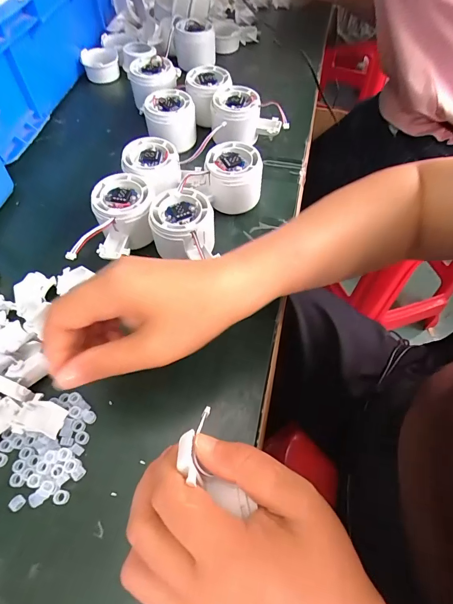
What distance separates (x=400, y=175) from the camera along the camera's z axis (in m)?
0.30

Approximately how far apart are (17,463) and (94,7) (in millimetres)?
593

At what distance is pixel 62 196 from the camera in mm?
420

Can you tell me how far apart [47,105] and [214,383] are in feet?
1.37

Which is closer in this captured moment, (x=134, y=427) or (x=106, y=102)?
(x=134, y=427)

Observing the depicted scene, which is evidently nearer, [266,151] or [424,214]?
[424,214]

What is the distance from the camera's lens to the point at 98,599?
0.696ft

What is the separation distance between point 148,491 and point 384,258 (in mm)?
265

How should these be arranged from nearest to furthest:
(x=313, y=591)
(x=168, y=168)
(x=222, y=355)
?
(x=313, y=591), (x=222, y=355), (x=168, y=168)

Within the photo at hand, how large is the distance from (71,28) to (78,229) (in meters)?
0.29

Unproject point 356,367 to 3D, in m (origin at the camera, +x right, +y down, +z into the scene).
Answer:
(0.173, 0.086, 0.461)

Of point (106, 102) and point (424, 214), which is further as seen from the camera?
point (106, 102)

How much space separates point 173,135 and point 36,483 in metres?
0.37

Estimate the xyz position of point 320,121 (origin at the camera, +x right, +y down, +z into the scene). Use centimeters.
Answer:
(26.3, -50.7, 97.8)

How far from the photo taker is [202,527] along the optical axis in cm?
15.9

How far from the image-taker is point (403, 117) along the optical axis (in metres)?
0.62

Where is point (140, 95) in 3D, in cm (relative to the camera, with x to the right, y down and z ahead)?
(-11.0, -26.4, 44.5)

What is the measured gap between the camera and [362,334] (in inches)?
19.50

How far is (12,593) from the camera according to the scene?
21.4 cm

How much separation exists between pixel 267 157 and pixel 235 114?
61 mm

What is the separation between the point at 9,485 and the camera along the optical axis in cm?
24.2

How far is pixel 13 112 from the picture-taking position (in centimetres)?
40.0

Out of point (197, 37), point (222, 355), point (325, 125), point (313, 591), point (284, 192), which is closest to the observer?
point (313, 591)
